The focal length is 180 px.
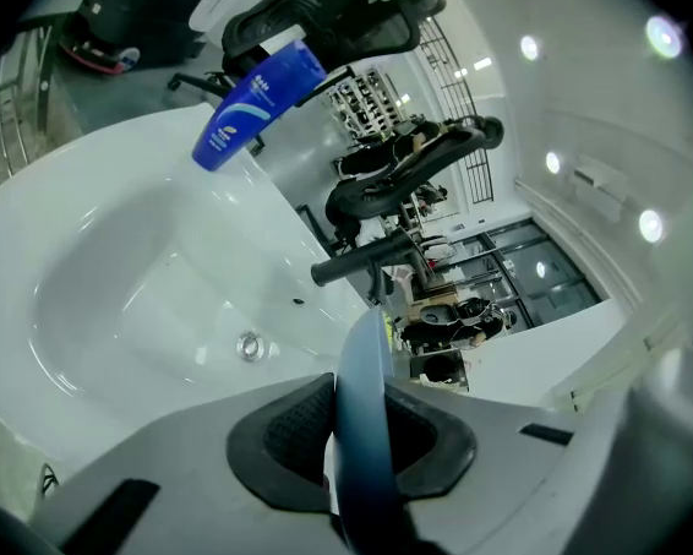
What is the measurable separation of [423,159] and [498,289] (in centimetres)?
451.3

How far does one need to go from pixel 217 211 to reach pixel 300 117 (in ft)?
7.786

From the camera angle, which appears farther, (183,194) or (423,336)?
(423,336)

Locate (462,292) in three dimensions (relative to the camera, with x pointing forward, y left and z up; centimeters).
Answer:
(407.4, -281.1, -33.7)

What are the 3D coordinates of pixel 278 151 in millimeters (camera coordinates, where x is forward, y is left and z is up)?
(1259, 529, 1002)

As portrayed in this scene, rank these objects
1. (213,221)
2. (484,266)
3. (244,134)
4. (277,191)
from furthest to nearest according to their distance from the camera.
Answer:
1. (484,266)
2. (277,191)
3. (213,221)
4. (244,134)

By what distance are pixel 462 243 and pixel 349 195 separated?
533.0cm

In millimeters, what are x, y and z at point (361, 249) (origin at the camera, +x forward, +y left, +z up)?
(298, -25, 46)

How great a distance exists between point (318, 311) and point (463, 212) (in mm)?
6178

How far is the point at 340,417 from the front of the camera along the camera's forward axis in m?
0.092

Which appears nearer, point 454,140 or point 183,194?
point 183,194

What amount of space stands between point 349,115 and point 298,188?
3739 millimetres

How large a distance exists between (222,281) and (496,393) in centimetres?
388.9

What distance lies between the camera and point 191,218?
192mm

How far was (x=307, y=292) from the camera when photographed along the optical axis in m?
0.324

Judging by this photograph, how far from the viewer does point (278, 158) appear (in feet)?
4.074

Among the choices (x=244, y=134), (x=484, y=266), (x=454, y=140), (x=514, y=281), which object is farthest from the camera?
(x=484, y=266)

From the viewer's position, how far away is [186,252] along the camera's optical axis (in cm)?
21.9

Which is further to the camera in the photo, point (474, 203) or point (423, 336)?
point (474, 203)

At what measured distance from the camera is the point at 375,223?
2.386 feet

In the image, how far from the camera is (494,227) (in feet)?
14.630

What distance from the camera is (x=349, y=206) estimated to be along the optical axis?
73.2 centimetres

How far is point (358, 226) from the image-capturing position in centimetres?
72.9
